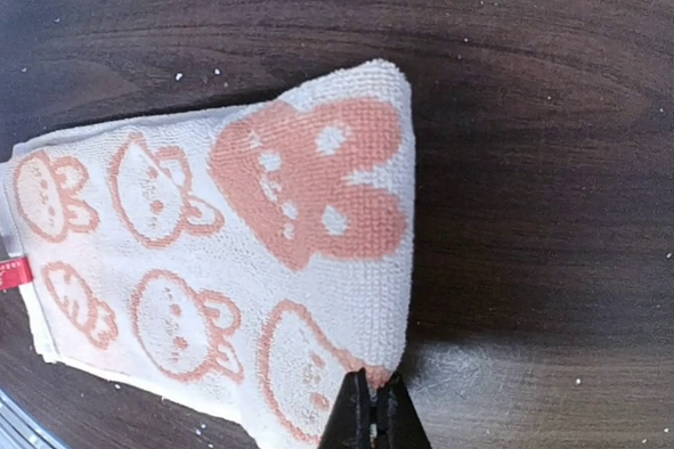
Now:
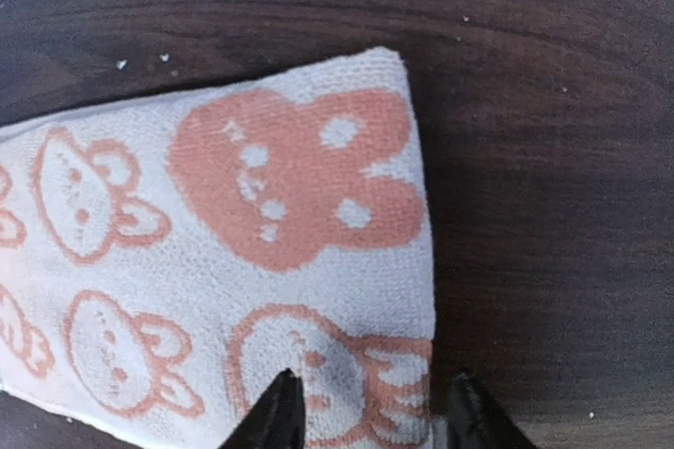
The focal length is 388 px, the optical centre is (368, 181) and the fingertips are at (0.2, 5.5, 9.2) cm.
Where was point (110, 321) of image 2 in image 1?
[176, 296]
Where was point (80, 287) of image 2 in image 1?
[150, 267]
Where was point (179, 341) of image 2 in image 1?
[233, 315]
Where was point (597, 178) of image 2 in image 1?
[577, 171]
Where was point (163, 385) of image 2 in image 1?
[220, 352]
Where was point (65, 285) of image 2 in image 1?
[136, 265]
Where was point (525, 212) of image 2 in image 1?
[514, 200]
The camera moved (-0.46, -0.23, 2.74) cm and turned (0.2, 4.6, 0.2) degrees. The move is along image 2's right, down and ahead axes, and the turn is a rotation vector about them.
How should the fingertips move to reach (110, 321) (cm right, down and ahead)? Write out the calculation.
In image 1: (176, 296)
Lens distortion: too large to triangulate
Depth by eye ≈ 10.9 cm
Right of the camera ≈ -9.1 cm
Down from the camera ≈ 5.0 cm
From the fingertips = (right, down, depth) - fingertips = (-9.1, 5.0, 10.9) - (0.2, 5.5, 9.2) = (-9.3, -0.5, 1.7) cm
Would the fingertips close on that exact spot? no
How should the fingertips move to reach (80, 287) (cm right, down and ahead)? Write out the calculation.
In image 1: (150, 267)
Lens distortion: too large to triangulate
Depth by eye ≈ 11.1 cm
Right of the camera ≈ -10.6 cm
Down from the camera ≈ 3.9 cm
From the fingertips = (right, down, depth) - fingertips = (-10.6, 3.9, 11.1) - (0.2, 5.5, 9.2) = (-10.8, -1.6, 1.9) cm
Would the fingertips close on that exact spot? no
